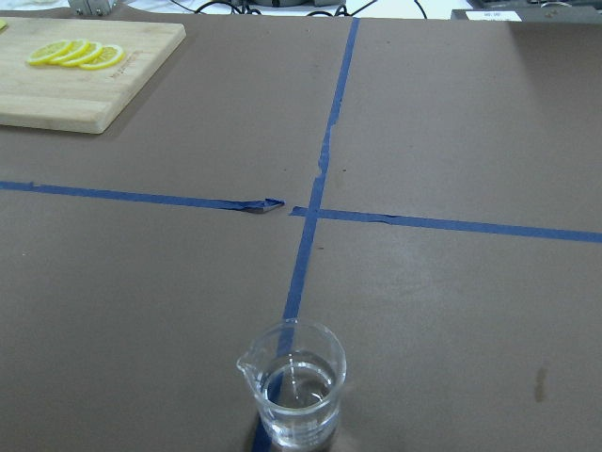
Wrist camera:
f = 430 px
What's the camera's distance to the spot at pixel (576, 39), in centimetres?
56.1
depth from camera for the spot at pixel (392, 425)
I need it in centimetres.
24.8
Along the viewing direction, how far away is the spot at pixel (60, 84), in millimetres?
497
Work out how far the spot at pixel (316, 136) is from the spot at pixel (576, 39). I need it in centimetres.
39.2
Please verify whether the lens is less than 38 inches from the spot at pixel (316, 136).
Yes.
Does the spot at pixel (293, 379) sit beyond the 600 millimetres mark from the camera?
No.
